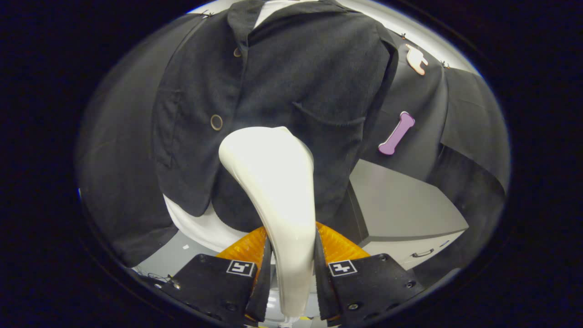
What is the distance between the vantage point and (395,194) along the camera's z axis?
0.854 ft

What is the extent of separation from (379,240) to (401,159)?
79.7 centimetres

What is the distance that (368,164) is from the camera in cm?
38.0

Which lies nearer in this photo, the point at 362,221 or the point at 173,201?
the point at 362,221

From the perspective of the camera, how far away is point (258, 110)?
15.6 cm

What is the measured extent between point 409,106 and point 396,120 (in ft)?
0.45

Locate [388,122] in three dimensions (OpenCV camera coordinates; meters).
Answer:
(0.459, -0.270, 0.598)

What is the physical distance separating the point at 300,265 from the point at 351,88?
21.5cm

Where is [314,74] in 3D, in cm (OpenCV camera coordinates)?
(2.3, -12.8, 13.8)

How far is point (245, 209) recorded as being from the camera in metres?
0.21

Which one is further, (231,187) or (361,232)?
(231,187)

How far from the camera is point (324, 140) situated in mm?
172

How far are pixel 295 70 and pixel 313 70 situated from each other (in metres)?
0.02

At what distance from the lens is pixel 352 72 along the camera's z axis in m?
0.14

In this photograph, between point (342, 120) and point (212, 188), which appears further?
point (212, 188)

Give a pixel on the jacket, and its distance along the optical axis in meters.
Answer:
(282, 91), 0.147 meters

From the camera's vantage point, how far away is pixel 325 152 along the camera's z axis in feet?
0.59

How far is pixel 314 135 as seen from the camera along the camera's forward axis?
168 millimetres
